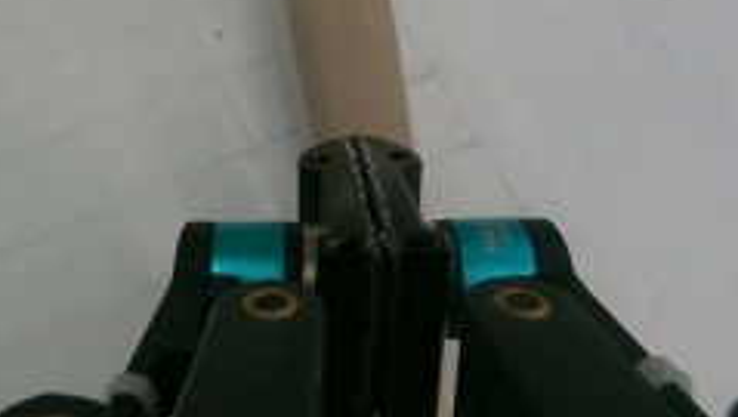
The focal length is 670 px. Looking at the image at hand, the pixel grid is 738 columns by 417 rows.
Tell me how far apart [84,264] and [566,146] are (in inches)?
4.33

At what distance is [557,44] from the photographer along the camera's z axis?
0.172m

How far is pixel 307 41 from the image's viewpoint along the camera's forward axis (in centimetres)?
14.2

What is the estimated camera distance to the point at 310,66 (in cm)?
14.0

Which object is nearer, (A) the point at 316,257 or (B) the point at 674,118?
(A) the point at 316,257

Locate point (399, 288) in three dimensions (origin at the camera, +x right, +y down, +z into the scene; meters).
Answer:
(0.003, 0.009, 0.077)

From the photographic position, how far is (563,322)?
71 mm

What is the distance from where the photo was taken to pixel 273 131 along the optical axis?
14.8cm

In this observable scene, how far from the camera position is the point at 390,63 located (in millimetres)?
138

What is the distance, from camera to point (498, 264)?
0.273 feet

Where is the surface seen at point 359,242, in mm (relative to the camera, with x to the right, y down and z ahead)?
(-1, 4, 77)

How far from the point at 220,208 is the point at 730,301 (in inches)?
4.37

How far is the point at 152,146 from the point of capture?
0.462 feet

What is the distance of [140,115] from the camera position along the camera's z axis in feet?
0.468

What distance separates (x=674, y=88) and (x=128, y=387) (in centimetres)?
15.3

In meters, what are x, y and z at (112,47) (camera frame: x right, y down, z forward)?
(-0.059, -0.037, 0.147)

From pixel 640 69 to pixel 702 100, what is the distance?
16mm

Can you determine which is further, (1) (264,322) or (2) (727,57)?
(2) (727,57)

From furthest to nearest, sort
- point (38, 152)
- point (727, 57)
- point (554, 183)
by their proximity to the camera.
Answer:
point (727, 57), point (554, 183), point (38, 152)

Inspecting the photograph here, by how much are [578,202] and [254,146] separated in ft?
0.241

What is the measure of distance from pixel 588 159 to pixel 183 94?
94mm

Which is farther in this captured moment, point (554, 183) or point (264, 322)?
point (554, 183)

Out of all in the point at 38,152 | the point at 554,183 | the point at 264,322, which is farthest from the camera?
the point at 554,183
